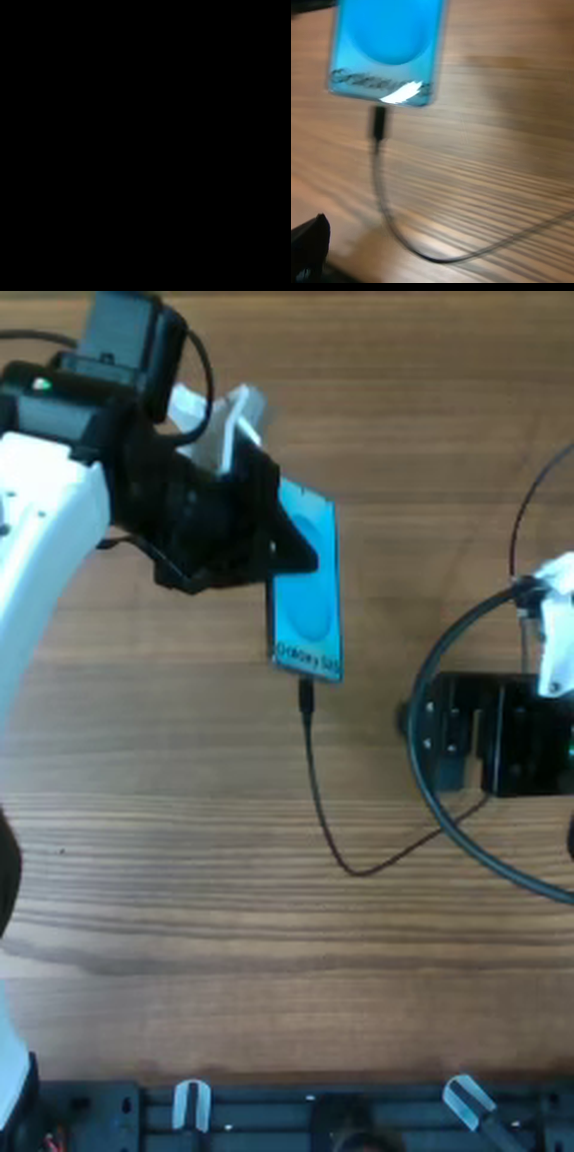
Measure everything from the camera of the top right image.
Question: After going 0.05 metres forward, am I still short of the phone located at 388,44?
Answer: yes

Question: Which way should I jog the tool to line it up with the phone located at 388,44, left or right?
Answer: left

